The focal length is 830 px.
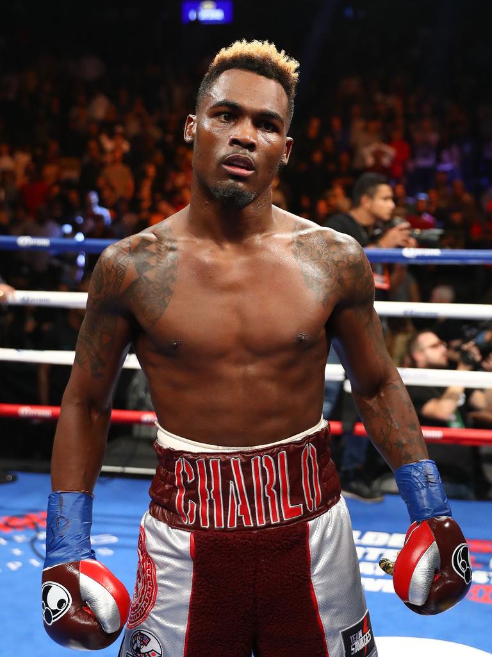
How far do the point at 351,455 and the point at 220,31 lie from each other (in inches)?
414

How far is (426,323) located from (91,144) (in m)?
4.42

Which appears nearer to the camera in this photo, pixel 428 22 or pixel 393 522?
pixel 393 522

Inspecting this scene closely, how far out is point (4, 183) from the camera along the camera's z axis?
790cm

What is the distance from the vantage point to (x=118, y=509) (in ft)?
11.2

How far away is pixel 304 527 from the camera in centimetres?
148

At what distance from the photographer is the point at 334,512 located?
1.54 m

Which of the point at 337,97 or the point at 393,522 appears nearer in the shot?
the point at 393,522

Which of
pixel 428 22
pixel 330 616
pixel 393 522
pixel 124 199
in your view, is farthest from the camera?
pixel 428 22

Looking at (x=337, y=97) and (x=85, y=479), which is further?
(x=337, y=97)

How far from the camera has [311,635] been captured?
1.44 meters

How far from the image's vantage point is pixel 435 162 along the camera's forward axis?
8.80 m

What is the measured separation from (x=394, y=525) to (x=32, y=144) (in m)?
7.28

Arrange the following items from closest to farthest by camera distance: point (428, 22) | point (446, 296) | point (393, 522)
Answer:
point (393, 522) < point (446, 296) < point (428, 22)

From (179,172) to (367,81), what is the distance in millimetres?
3575

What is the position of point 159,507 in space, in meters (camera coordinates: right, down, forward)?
(-0.16, 0.33, 1.53)

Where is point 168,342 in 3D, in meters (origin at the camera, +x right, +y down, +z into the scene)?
(-0.14, 0.02, 1.48)

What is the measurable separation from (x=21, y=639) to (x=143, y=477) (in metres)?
1.37

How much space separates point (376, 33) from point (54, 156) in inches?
235

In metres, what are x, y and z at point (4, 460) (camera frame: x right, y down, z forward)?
(-1.17, 0.64, 4.03)

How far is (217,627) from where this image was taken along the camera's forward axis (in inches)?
56.2

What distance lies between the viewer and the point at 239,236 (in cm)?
155

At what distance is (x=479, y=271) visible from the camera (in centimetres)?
571
